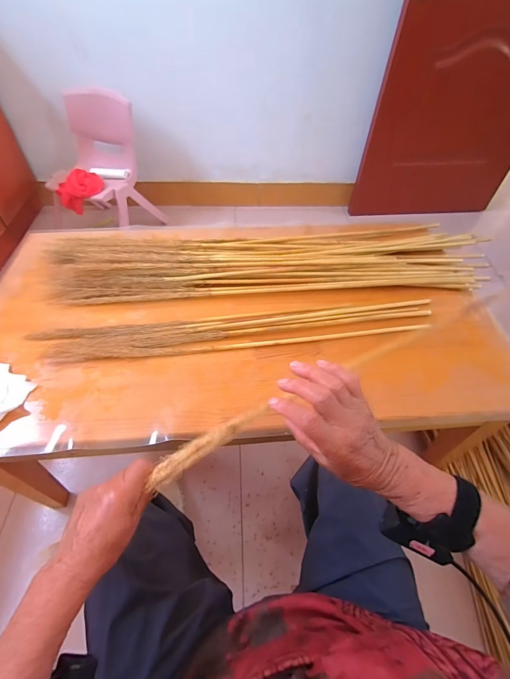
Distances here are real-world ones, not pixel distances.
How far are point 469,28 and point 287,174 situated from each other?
78.1 cm

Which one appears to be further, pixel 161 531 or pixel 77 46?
pixel 77 46

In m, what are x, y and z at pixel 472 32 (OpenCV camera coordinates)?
(0.752, -1.064, 1.130)

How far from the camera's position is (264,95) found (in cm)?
140.4

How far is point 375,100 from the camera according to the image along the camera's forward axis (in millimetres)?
1226

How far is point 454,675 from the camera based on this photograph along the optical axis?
0.221 meters

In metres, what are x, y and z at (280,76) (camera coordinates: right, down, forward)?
(0.106, -1.099, 1.362)

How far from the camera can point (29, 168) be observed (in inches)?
53.50

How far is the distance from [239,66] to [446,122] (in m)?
0.893

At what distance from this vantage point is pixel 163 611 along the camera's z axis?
1.312ft

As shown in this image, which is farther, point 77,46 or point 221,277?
point 77,46

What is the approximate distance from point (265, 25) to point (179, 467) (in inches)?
65.21

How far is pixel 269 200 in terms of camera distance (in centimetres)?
161.9

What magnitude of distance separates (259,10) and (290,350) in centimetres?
143.2

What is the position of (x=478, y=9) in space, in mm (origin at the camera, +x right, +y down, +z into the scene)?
(737, -1090, 1077)

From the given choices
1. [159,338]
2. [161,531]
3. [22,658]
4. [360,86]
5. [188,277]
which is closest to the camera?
[22,658]

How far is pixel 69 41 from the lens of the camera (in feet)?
4.100

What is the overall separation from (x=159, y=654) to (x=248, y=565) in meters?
0.443

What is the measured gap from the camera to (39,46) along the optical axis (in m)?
1.228

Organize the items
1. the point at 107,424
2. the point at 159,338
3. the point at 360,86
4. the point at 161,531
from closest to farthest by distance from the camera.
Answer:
the point at 161,531 < the point at 107,424 < the point at 159,338 < the point at 360,86

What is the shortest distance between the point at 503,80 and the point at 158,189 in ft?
4.703

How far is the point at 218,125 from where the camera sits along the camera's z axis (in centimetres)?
148.2

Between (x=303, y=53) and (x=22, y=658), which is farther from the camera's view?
(x=303, y=53)
